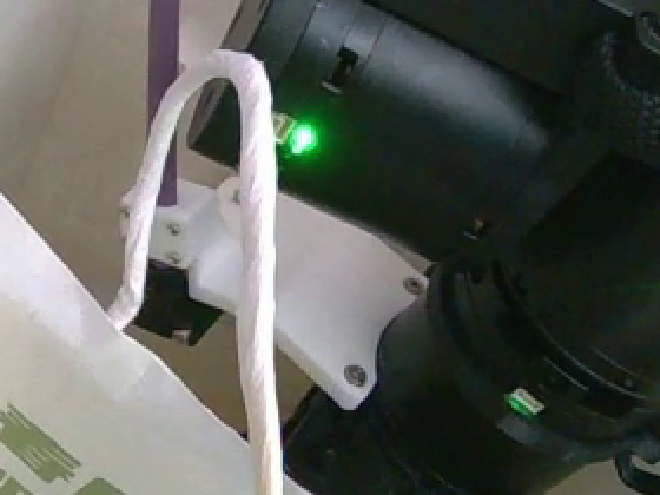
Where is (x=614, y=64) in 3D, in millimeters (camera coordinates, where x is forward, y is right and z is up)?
(144, 43, 28)

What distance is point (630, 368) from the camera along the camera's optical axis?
7.31 inches

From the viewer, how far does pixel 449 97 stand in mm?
153

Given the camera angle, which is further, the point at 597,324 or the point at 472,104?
the point at 597,324

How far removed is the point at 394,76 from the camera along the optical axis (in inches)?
5.92

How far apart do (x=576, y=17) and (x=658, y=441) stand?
11.1 centimetres

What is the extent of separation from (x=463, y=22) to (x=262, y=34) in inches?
1.25

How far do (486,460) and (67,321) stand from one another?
0.340ft

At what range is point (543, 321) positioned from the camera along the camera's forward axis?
0.19 m

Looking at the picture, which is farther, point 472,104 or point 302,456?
point 302,456

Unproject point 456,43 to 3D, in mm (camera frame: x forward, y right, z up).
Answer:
(151, 20, 33)

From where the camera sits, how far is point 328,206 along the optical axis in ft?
0.55

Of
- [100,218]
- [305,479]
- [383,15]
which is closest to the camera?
[383,15]

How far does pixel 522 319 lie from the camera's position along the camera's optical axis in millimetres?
197

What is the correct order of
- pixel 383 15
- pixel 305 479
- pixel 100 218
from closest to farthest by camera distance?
pixel 383 15 < pixel 305 479 < pixel 100 218

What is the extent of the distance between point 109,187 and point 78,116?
3.4 centimetres

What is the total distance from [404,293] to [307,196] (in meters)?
0.10

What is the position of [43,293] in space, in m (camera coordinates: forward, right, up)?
(0.165, -0.052, -0.008)

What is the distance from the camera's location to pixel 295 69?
149 millimetres

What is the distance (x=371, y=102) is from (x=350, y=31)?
0.01 meters

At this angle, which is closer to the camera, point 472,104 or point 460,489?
point 472,104

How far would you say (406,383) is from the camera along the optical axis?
225 mm

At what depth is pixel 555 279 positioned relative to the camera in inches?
7.32
